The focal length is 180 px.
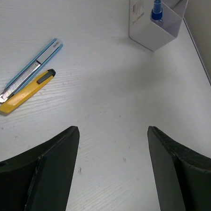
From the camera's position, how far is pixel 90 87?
34.1 cm

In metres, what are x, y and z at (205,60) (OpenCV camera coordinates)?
(0.385, -0.174, 0.682)

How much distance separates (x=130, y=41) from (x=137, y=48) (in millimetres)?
25

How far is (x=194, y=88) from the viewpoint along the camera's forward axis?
555 millimetres

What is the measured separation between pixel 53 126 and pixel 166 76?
1.102ft

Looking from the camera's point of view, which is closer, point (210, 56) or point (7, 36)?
point (7, 36)

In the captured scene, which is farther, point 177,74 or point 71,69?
point 177,74

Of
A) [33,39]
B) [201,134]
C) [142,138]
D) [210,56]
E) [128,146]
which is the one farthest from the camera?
[210,56]

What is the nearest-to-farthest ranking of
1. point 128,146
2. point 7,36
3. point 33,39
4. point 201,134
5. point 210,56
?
point 7,36
point 33,39
point 128,146
point 201,134
point 210,56

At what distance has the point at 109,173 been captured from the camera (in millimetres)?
312

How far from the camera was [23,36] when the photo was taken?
299 mm

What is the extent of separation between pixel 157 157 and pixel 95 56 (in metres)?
0.295

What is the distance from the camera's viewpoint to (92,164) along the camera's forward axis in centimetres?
29.9

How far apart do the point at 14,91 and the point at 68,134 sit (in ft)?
0.600

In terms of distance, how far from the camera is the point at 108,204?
0.964 feet

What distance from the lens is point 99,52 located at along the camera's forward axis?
1.243ft

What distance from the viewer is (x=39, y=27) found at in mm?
321

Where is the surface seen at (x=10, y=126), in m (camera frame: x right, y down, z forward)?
(-0.126, 0.027, 0.253)

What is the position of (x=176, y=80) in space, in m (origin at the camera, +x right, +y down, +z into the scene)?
(0.202, -0.070, 0.509)

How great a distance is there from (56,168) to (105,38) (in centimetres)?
35.0

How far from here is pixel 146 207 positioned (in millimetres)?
332

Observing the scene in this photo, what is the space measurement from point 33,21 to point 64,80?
0.359ft

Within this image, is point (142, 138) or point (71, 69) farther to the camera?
point (142, 138)
